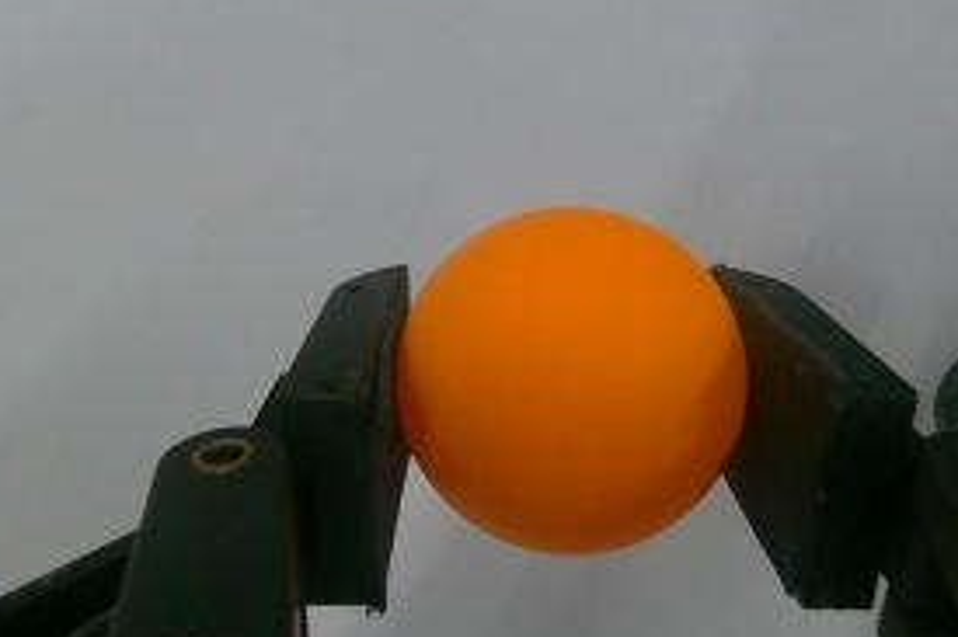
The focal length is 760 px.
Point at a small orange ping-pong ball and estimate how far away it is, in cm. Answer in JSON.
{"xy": [569, 346], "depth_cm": 8.1}
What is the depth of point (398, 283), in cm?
10.4
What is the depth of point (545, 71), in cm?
24.0
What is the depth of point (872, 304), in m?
0.229
